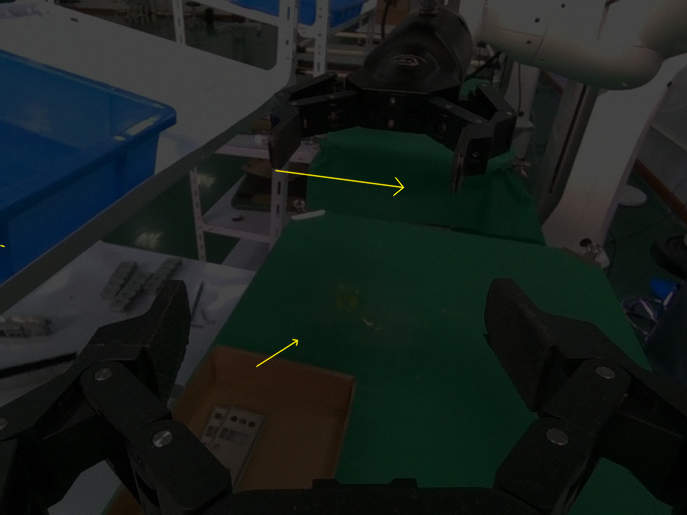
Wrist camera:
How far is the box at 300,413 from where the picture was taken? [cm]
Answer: 55.7 cm
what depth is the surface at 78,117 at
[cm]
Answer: 43.7 cm
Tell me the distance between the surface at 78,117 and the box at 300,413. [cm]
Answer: 40.4 cm
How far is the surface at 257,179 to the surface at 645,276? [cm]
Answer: 207.2 cm
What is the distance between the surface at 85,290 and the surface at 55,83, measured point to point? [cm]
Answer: 57.8 cm
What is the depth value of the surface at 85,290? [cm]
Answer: 89.4 cm
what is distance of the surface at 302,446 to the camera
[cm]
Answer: 51.8 cm
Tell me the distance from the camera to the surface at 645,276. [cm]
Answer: 256.8 cm
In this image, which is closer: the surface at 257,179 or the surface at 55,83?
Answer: the surface at 55,83
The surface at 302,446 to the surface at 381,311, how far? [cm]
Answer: 27.9 cm
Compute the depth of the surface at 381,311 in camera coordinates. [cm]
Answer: 74.3 cm
